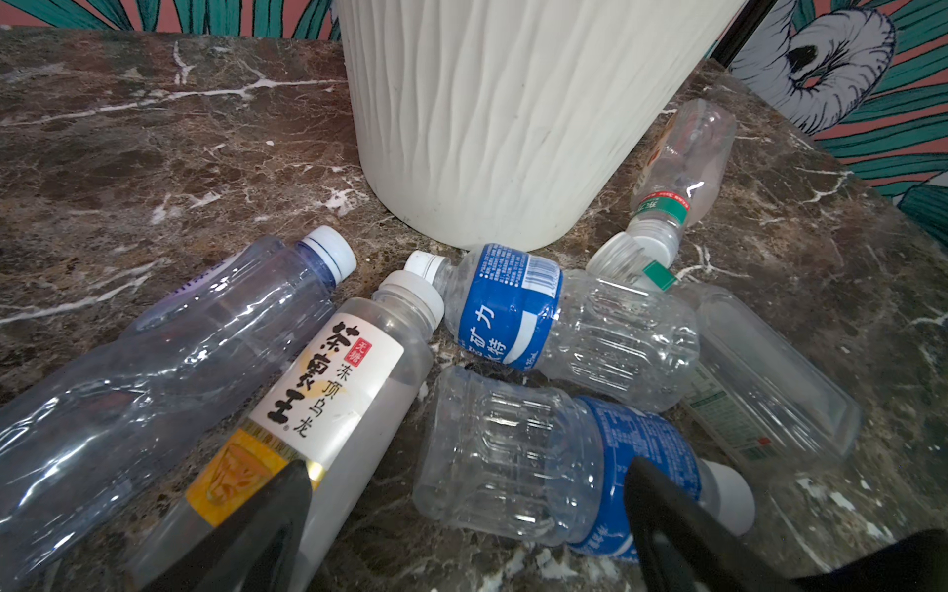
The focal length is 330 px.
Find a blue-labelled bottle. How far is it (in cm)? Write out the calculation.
Position in the image: (607, 336)
Opposite edges: (422, 276), (693, 364)
Size in pixels = √((693 - 422)² + (364 - 276)²) = 285 px
True size ≈ 14.6 cm
Depth = focal length × true size / size in pixels = 330 × 14.6 / 285 = 16.9 cm
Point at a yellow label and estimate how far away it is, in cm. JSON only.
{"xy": [255, 455], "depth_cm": 12.0}
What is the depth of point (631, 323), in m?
0.165
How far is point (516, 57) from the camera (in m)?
0.146
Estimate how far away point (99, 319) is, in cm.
18.7
